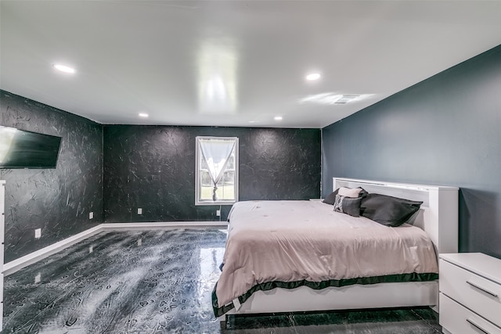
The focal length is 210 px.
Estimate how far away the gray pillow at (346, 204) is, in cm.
282.4
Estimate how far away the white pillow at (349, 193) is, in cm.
310.5
